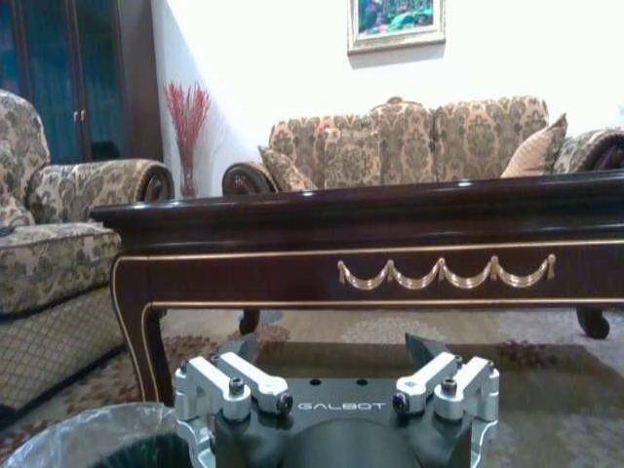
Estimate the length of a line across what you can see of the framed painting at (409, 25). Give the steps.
Physical size ~ 76.0 cm
Edges: (348, 26), (444, 25)
Apparent size = sqrt((444 - 348)**2 + (26 - 25)**2) = 96 px
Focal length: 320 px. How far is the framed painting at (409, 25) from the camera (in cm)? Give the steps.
Distance from the camera = focal length * physical size / apparent size = 320 * 76.0 / 96 = 253.3 cm
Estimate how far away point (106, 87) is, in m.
2.619
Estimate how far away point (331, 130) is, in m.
2.332
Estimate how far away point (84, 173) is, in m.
1.517
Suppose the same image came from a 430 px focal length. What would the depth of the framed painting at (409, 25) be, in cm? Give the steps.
Distance from the camera = focal length * physical size / apparent size = 430 * 76.0 / 96 = 340.4 cm
